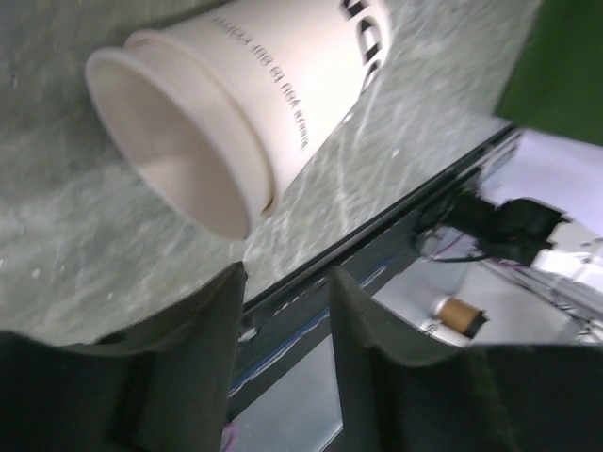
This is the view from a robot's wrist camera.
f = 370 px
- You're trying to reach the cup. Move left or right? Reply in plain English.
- The answer is left.
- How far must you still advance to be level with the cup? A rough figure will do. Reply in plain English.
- Roughly 3 cm.
